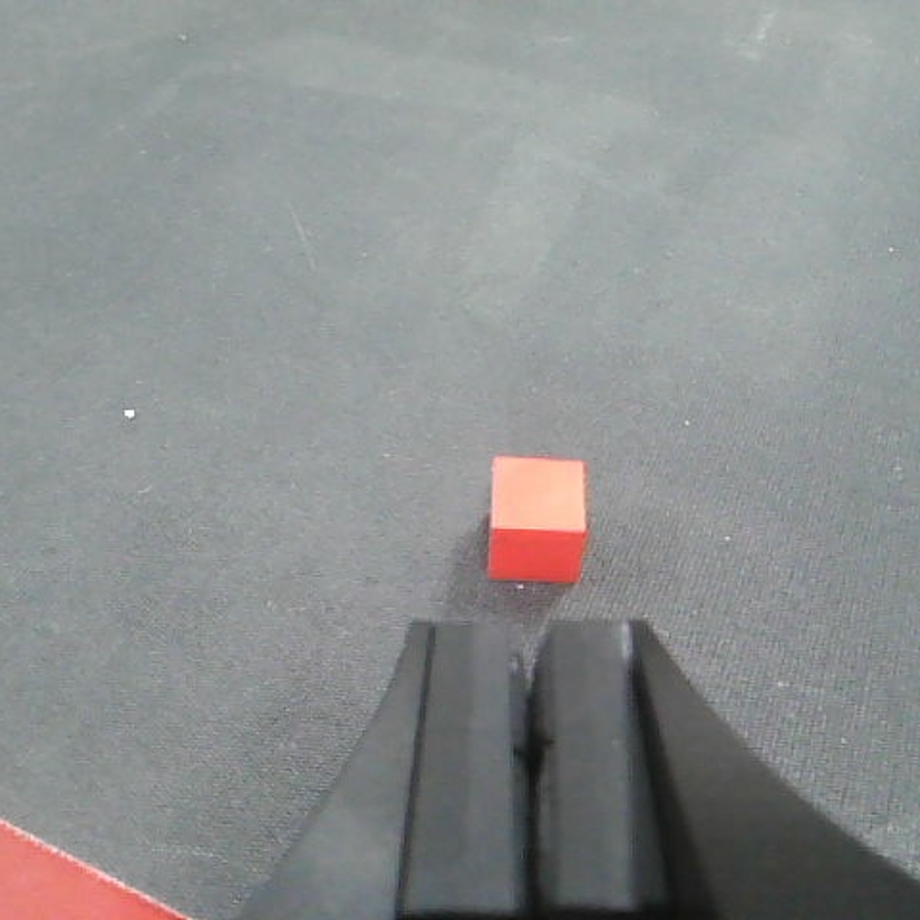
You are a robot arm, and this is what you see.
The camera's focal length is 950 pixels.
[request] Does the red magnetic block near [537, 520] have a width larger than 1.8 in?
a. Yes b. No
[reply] b
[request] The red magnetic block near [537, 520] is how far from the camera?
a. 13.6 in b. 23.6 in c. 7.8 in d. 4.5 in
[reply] a
